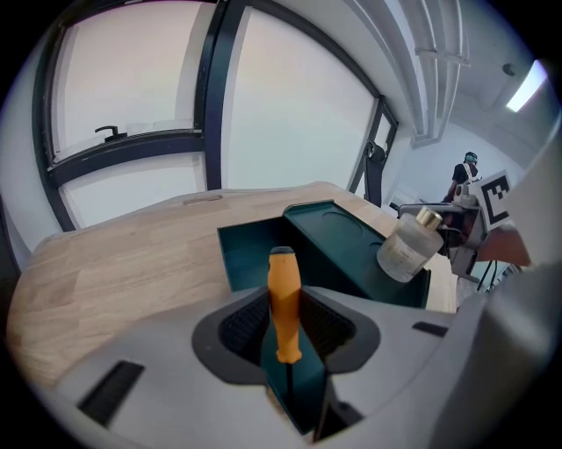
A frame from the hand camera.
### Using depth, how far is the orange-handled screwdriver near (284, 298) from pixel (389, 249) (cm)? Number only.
13.9

